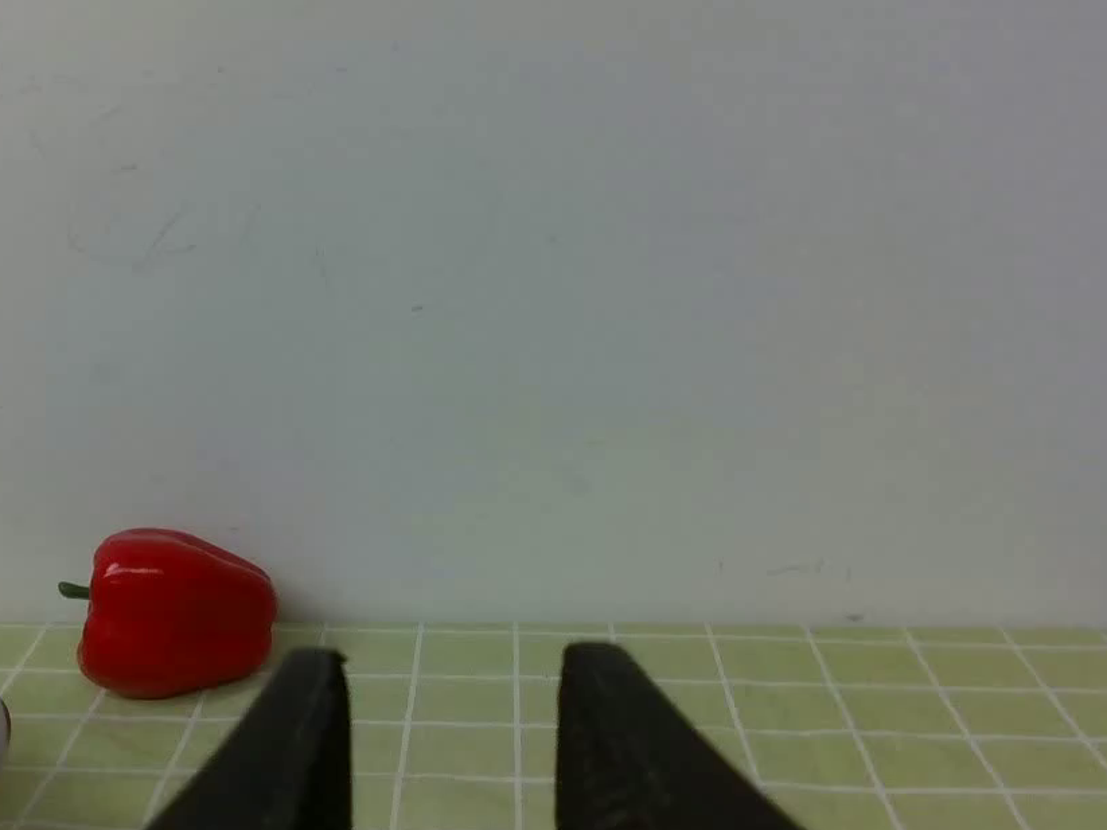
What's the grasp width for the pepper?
3.5 inches
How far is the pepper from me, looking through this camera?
21.6 inches
